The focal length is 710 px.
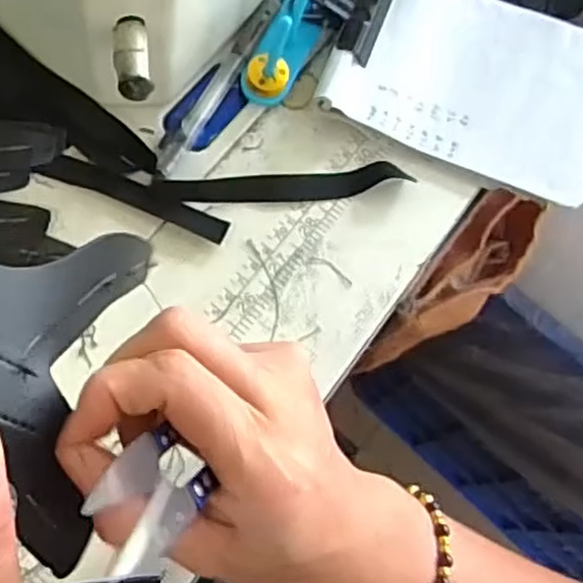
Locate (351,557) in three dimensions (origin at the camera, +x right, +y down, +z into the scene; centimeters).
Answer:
(1.9, 8.6, 24.9)

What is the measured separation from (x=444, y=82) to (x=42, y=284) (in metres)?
0.255

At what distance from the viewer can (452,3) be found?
38.6 centimetres

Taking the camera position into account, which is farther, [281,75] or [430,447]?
[430,447]

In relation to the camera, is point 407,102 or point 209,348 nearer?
point 209,348

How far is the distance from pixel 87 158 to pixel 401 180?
0.533 feet

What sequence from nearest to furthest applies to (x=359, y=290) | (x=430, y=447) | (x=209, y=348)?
(x=209, y=348), (x=359, y=290), (x=430, y=447)

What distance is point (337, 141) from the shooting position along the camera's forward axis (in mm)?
376

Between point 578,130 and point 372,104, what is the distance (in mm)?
106

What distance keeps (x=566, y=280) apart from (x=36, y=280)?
0.437m

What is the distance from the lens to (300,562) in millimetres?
221

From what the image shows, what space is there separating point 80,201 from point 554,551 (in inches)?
36.56

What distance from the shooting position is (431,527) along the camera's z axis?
11.08 inches

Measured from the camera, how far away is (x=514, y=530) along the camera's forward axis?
3.697 ft

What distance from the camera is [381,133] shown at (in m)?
0.366

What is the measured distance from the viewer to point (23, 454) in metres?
0.206

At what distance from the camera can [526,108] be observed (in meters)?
0.373

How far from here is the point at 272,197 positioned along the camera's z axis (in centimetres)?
36.3

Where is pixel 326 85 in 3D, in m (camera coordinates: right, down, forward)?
(0.018, -0.109, 0.361)

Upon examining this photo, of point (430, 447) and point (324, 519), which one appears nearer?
point (324, 519)

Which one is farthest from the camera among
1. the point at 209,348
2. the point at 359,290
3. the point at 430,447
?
the point at 430,447

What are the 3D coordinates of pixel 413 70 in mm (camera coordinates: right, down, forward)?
(66, -121, 377)

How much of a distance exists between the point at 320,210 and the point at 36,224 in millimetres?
141
